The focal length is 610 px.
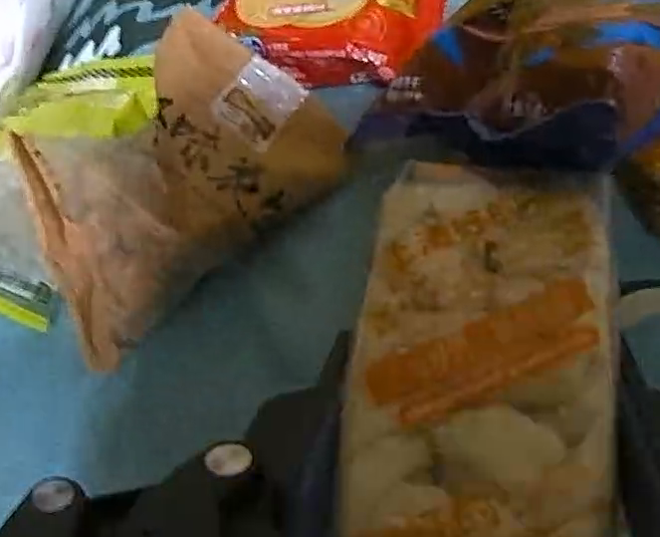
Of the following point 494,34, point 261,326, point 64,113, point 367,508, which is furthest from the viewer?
point 64,113

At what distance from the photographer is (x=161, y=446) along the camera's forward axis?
0.455 ft

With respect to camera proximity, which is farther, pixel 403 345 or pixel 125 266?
pixel 125 266

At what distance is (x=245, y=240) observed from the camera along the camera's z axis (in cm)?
15.1

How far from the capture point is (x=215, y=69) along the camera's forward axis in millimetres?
153

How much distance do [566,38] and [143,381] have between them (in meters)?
0.126

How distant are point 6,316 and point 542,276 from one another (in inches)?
5.93

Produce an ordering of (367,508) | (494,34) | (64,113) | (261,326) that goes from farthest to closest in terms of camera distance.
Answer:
1. (64,113)
2. (261,326)
3. (494,34)
4. (367,508)

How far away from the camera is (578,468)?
0.273 feet

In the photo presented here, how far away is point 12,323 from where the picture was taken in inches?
6.51

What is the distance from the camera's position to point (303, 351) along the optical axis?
5.72 inches

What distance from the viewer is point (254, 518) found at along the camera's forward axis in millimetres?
77

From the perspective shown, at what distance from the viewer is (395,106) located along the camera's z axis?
0.139 meters

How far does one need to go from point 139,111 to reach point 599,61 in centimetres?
14.2

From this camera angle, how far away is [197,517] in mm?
74

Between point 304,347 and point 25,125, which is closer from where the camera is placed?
point 304,347

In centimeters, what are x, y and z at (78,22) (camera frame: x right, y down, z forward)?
(-12.5, -10.9, 25.8)

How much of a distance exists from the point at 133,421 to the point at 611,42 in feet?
0.449

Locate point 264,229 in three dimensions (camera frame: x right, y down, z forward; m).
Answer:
(-0.016, -0.009, 0.153)

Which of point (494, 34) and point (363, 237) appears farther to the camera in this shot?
point (363, 237)

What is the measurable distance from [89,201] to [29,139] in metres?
0.024

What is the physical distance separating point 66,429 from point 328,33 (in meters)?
0.135

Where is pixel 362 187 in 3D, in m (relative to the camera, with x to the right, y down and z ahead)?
(0.009, -0.022, 0.168)
